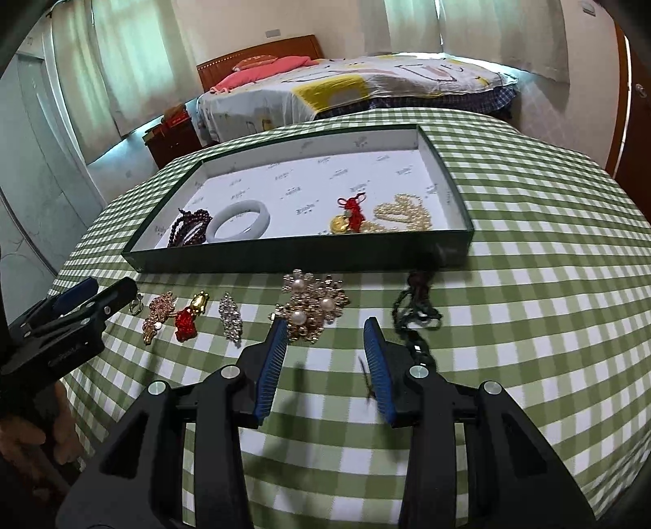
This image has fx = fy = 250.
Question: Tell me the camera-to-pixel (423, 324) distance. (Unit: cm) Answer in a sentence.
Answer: In this image, the depth of pixel (423, 324) is roughly 14.2 cm.

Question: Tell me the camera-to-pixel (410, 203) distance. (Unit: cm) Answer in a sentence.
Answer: In this image, the depth of pixel (410, 203) is roughly 20.2 cm.

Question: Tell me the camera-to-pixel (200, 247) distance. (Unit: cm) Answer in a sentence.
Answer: In this image, the depth of pixel (200, 247) is roughly 18.0 cm.

